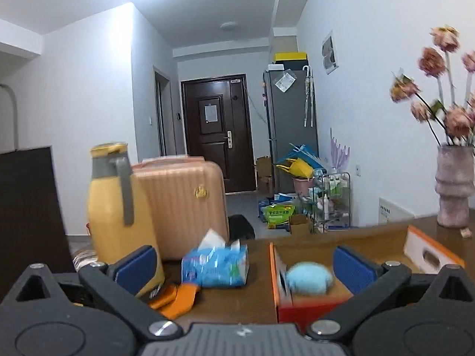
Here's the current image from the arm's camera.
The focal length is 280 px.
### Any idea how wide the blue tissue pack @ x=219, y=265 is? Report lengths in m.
About 0.082 m

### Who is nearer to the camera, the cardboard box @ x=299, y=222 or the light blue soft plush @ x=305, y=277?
The light blue soft plush

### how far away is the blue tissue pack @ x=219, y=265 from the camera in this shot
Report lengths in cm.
About 53.5 cm

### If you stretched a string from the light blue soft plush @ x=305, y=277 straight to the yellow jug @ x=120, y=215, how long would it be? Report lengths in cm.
About 36.1 cm

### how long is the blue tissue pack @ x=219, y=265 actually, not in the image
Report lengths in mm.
About 138 mm

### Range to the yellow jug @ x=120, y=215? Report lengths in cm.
About 47.5 cm

